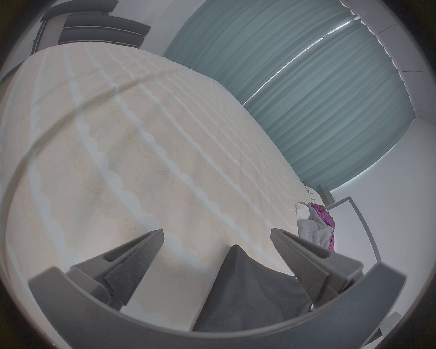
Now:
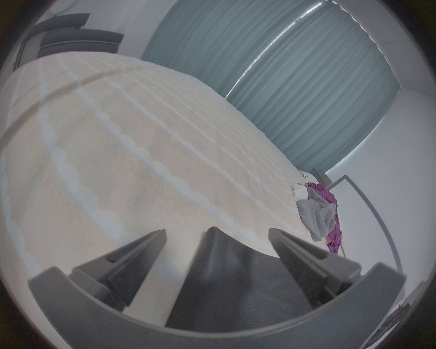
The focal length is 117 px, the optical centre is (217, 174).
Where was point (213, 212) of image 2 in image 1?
[236, 229]
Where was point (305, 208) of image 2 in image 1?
[304, 227]
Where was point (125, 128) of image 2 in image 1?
[170, 152]
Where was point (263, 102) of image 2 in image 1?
[280, 115]
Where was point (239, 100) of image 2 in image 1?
[256, 108]
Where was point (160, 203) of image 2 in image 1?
[203, 224]
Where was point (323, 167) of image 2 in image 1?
[328, 185]
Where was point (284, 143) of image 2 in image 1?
[294, 156]
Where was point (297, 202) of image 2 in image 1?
[298, 220]
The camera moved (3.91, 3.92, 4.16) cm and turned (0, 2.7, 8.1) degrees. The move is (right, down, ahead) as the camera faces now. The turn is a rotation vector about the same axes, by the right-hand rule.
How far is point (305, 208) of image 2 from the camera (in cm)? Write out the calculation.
Match in image 1: (304, 227)
Lens distortion: too large to triangulate
Estimated depth ≈ 31.9 cm
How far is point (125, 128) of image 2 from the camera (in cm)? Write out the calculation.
Match in image 1: (170, 152)
Lens distortion: too large to triangulate
Estimated depth ≈ 12.5 cm
